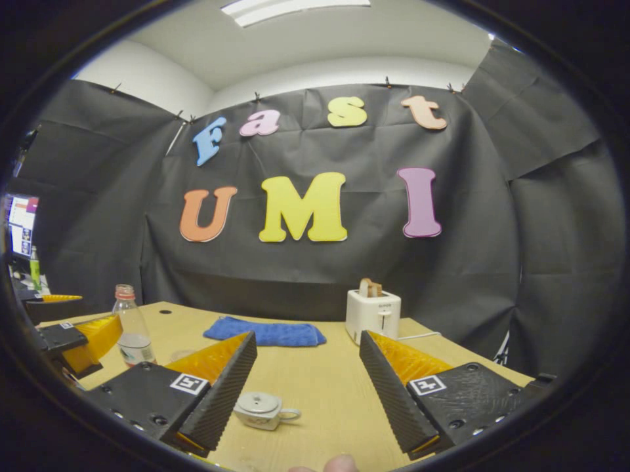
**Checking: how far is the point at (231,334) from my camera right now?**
500 mm, roughly.

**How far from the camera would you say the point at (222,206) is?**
The point at (222,206) sits about 872 mm away.

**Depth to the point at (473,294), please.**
Close to 574 mm.

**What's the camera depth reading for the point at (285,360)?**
About 406 mm.

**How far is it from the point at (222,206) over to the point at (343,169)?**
Close to 561 mm.

